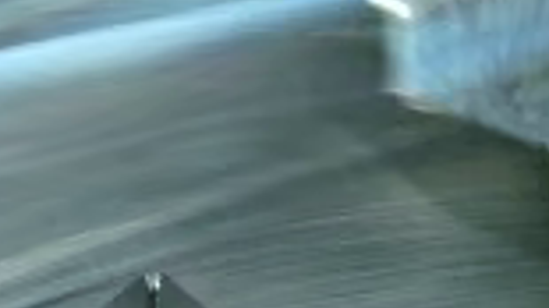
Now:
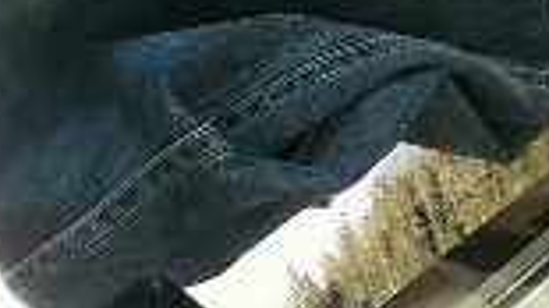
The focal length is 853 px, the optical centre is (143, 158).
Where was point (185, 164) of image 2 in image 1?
out of view
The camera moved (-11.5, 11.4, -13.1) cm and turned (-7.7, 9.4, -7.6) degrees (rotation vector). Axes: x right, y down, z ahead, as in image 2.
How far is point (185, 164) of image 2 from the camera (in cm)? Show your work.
Match in image 1: out of view, so can't triangulate
Depth ≈ 28.8 cm
